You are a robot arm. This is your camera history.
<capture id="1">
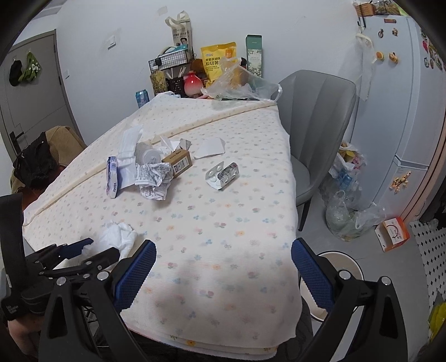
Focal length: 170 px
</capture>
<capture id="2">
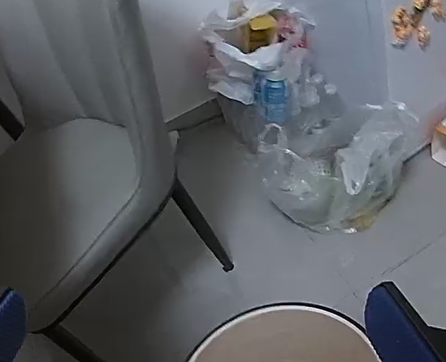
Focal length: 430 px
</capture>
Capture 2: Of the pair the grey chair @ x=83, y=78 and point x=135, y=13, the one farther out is the grey chair @ x=83, y=78.
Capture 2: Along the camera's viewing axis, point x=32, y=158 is 32 inches out.
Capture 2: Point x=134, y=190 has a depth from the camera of 26 inches.
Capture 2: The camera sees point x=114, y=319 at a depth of 40 inches.
